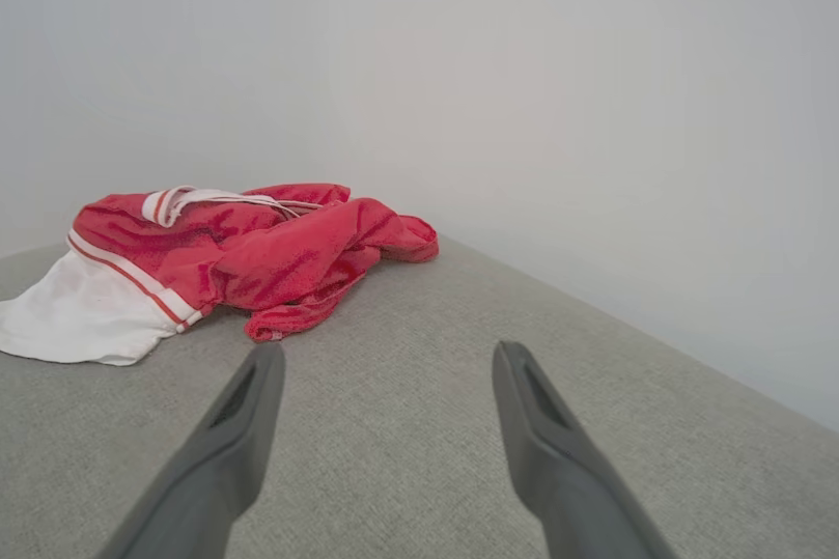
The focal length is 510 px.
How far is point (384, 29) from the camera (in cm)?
64.7
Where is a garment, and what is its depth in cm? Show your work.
Location: (184, 250)
Endpoints: (26, 291), (436, 241)
Span in pixels = sqrt((436 - 26)^2 + (291 - 241)^2) = 413 px
Physical span: about 31.6 cm
Distance = focal length * physical span / span in pixels = 510 * 31.6 / 413 = 39.0 cm
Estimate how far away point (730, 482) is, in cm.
25.6
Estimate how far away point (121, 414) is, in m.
0.273
